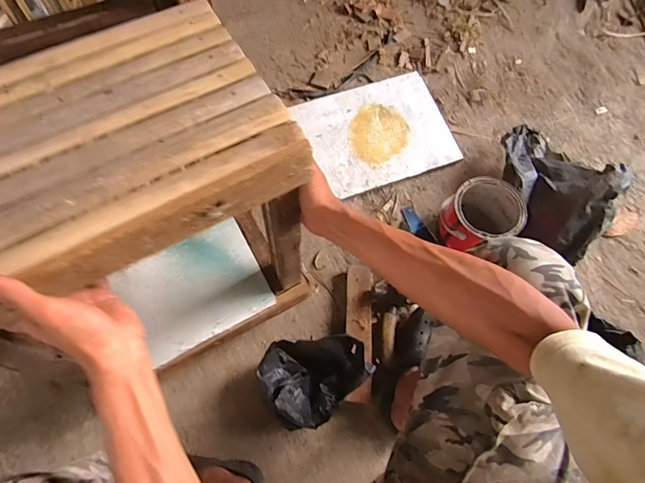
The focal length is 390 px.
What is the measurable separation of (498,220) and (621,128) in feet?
1.950

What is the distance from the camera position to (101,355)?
340 millimetres

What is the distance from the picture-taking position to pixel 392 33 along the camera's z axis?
3.850 feet

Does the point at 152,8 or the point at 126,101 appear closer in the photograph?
the point at 126,101

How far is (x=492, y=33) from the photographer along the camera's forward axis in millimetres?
1195

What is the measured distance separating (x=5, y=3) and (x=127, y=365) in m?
0.457

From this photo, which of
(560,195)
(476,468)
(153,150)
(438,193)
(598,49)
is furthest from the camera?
(598,49)

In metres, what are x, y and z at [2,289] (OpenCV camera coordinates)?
(-0.260, 0.039, 0.311)

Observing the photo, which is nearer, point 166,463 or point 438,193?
point 166,463

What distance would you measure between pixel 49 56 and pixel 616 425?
63.5cm

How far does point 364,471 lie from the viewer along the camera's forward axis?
0.795 meters

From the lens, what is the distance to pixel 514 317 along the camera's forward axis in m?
0.376

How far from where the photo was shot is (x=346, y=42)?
1164 mm

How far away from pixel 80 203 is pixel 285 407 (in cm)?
54.0

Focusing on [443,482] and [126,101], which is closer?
[126,101]

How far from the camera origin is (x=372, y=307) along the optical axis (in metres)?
0.892

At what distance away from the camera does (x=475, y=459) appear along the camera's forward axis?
17.15 inches

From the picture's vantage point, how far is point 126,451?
1.100ft

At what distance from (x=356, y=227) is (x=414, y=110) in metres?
0.744

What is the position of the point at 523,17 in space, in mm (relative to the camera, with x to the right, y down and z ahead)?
(646, -722, 1251)

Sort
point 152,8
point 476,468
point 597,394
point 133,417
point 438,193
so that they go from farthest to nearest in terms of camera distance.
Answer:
point 438,193 > point 152,8 > point 476,468 > point 133,417 > point 597,394

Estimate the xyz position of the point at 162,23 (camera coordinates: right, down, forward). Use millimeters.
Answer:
(-195, -265, 459)

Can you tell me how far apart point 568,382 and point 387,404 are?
22.81 inches
